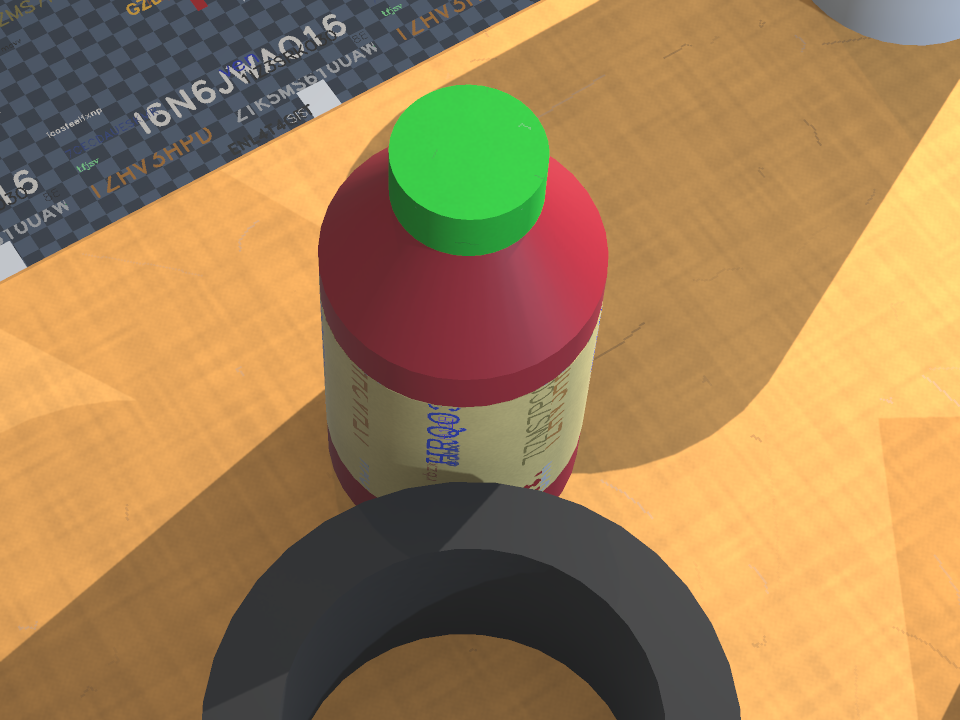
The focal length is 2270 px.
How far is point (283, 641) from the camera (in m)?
0.450
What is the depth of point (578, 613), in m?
0.472
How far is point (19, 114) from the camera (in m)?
1.527
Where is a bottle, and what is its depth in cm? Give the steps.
Pixel: (459, 303)
Edge pixels: (320, 298), (604, 287)
Size in pixels = √((604 - 320)² + (298 - 287)²) = 284 px
True size ≈ 5.6 cm
Distance from the camera = focal length · true size / size in pixels = 2270 · 5.6 / 284 = 44.8 cm
